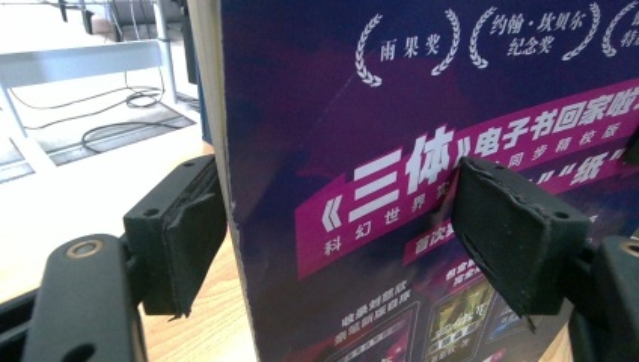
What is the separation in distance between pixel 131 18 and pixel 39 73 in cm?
116.9

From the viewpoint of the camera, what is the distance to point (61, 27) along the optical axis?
2.35 metres

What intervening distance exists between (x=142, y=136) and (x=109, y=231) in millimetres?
1541

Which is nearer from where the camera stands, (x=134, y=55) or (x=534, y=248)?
(x=534, y=248)

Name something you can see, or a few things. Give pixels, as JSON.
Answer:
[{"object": "book", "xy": [422, 174]}]

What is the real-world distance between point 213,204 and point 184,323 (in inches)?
7.65

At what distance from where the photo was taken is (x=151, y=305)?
0.240 ft

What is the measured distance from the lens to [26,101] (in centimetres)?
168.0

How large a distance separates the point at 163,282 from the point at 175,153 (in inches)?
15.51

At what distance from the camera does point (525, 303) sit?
72 millimetres

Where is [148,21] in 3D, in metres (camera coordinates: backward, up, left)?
(-2.365, 1.159, 1.238)

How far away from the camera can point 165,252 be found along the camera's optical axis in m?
0.07

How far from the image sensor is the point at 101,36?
2.43m

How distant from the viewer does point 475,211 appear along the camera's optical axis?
0.287 feet

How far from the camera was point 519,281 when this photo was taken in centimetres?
7.3

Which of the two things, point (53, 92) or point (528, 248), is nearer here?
point (528, 248)

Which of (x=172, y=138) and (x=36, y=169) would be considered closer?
(x=172, y=138)

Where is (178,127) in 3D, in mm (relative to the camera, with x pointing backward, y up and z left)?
(-1743, 284, 746)
